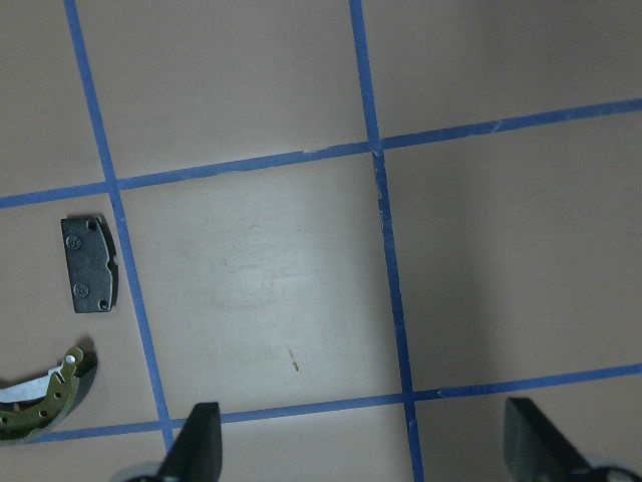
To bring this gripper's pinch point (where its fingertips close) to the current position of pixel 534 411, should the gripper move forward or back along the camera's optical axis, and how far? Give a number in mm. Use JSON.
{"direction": "back", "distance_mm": 27}

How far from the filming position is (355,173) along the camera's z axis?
41.1 centimetres

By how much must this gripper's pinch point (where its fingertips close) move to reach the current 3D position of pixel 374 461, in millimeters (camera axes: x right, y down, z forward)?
(38, 159, 300)

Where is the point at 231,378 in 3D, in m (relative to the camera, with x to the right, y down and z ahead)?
(-0.090, 0.131, 0.452)

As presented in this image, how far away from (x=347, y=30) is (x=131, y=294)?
1.011 ft

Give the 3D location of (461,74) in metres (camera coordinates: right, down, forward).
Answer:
(0.117, -0.142, 0.392)

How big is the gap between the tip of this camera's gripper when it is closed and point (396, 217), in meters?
0.274

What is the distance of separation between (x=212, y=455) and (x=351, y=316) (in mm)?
306

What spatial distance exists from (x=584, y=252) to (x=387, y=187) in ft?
0.607

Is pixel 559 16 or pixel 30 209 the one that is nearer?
pixel 559 16

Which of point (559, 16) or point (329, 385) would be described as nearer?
point (559, 16)

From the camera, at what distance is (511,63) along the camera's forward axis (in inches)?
15.32

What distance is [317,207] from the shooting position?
16.47 inches

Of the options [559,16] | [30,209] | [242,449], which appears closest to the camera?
[559,16]

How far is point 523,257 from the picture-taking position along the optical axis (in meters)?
0.418

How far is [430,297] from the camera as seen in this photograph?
16.87 inches

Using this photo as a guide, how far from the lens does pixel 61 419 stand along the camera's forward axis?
17.15 inches

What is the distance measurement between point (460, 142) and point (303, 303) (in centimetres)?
20.2

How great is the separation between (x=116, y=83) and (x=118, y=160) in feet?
0.216

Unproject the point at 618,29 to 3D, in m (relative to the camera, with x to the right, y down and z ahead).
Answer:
(0.242, -0.175, 0.380)

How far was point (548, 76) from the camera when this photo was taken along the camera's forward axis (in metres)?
0.389

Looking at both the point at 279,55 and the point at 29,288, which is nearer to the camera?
the point at 279,55

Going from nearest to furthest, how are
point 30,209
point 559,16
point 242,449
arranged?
point 559,16 → point 30,209 → point 242,449

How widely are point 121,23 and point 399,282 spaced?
0.332 metres

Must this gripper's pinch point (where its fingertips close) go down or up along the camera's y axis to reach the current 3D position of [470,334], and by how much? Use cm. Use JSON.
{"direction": "down", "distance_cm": 2.8}

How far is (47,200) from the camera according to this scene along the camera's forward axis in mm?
429

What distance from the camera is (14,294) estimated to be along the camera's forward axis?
446 mm
